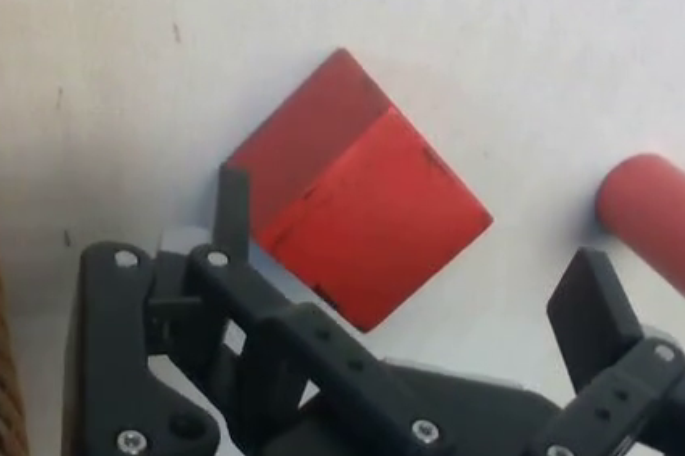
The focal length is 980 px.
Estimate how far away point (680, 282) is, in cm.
29.5
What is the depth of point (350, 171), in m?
0.25
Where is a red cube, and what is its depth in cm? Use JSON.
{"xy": [358, 208], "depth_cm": 25.7}
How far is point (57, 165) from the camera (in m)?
0.28
